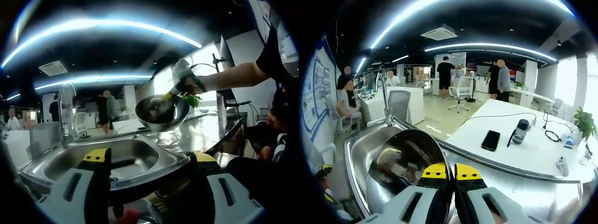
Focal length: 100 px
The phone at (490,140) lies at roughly 0.5 meters from the camera.
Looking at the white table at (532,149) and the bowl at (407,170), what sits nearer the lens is the bowl.
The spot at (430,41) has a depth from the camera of 3.3 meters.
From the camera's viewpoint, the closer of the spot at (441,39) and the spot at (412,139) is the spot at (412,139).
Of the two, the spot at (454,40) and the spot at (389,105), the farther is the spot at (454,40).
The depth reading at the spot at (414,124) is 2.0 meters.
